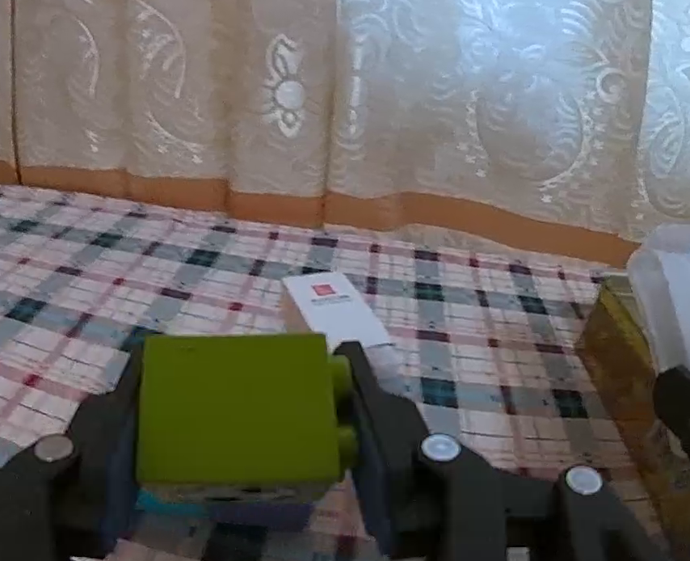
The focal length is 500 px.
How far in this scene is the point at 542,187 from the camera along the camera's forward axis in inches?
16.15

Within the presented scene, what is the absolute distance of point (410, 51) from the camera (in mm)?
355

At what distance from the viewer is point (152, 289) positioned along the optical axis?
31.2 cm

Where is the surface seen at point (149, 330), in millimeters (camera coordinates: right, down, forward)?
(-114, 31, 275)

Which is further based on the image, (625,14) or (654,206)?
(654,206)

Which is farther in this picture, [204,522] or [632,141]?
[632,141]

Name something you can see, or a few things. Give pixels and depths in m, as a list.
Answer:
- lime-green toy brick (233,418): 0.089 m
- tray (617,365): 0.266 m

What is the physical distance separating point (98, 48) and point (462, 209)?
35.5cm

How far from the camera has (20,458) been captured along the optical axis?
6.5 centimetres

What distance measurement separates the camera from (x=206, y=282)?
0.331 m

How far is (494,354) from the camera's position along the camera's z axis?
1.001 ft

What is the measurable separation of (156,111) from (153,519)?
33.9 centimetres

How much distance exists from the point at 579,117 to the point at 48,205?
484 millimetres

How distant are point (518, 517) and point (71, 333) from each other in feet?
0.864

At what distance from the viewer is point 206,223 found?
0.410 m

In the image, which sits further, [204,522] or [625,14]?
[625,14]

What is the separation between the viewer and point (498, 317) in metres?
0.346

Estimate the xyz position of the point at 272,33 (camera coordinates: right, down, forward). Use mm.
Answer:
(-50, -187, 339)
